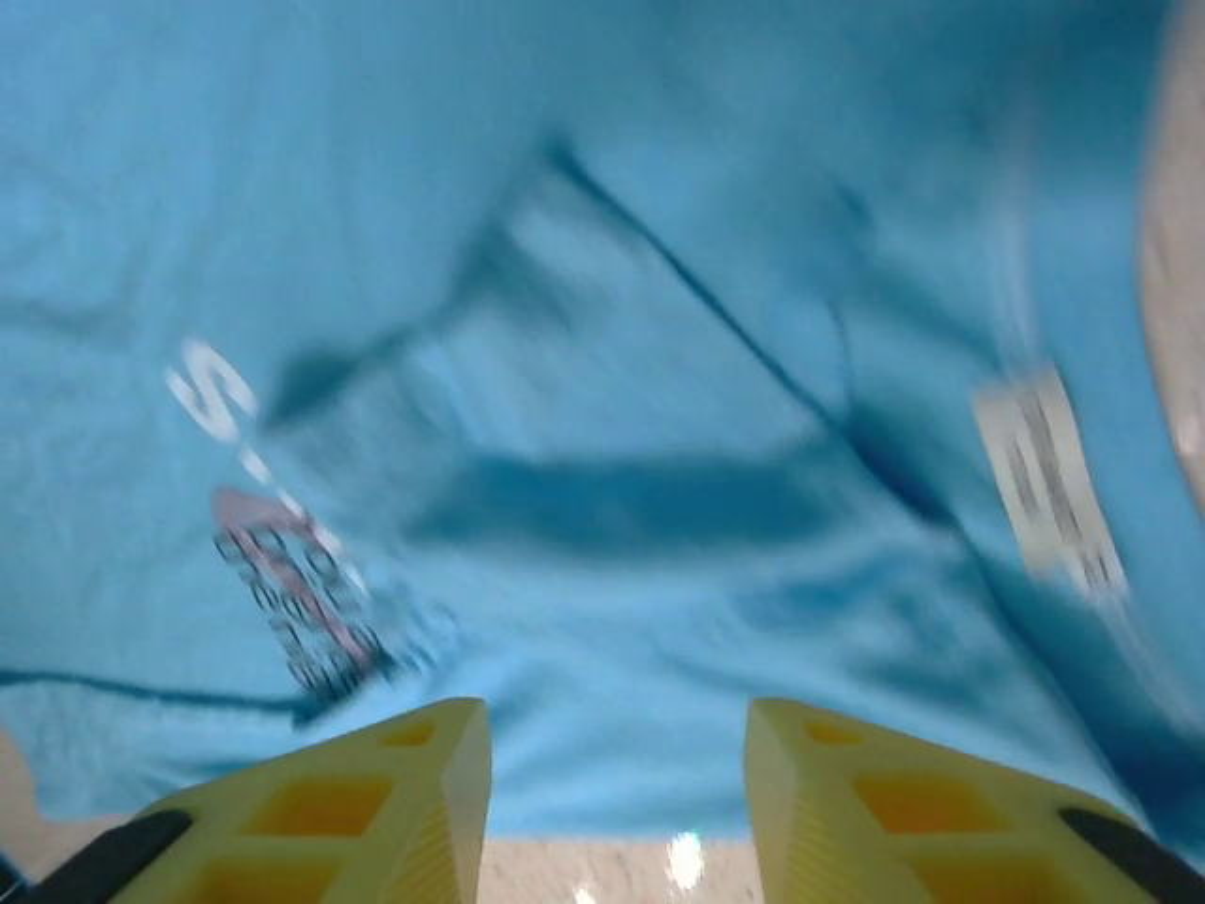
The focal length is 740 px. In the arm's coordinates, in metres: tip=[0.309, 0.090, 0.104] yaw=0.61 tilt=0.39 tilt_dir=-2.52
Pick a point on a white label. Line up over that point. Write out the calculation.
White label: pixel (1027, 422)
Going straight down, the gripper lands at: (767, 440)
Gap right in the picture ≈ 0.050 m
Gap up in the picture ≈ 0.012 m
Picture right, in the arm's axes = (cos(yaw), sin(yaw)) = (cos(0.61), sin(0.61)) = (0.820, 0.573)
Picture up, in the arm's axes = (-sin(yaw), cos(yaw)) = (-0.573, 0.820)
Move = gap right · picture right + gap up · picture up = 0.050 · (0.820, 0.573) + 0.012 · (-0.573, 0.820) = (0.034, 0.038) m
New position = tip + move = (0.309, 0.090) + (0.034, 0.038) = (0.343, 0.128) m
Distance to move = √(0.034² + 0.038²) = 0.051 m
Lined up before moving (within 0.02 m)? 0.051 ≥ 0.02, so no
